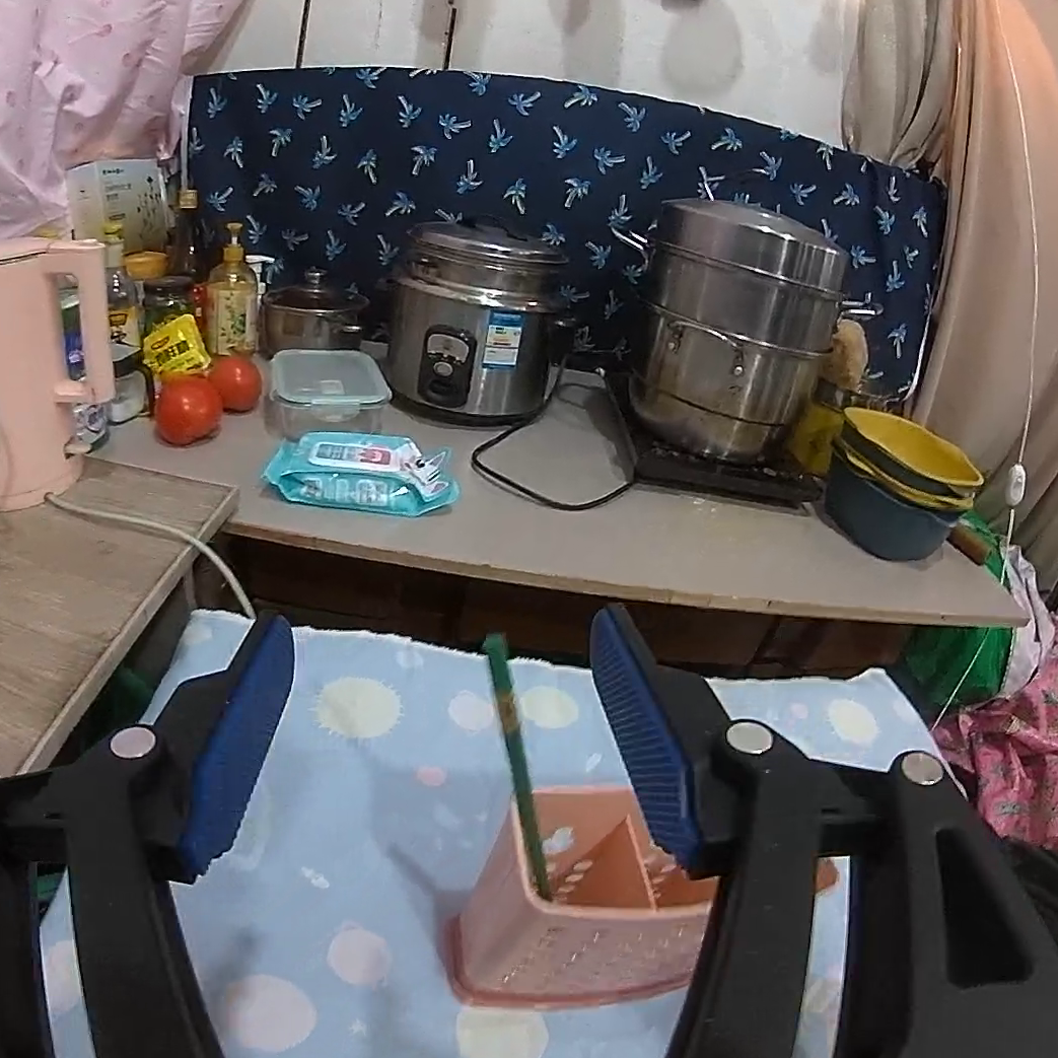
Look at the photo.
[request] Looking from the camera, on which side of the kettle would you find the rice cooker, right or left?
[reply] right
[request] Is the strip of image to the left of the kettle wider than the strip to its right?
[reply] no
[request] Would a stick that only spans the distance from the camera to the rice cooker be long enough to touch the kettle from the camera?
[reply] yes
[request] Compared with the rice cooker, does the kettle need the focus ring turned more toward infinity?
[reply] no
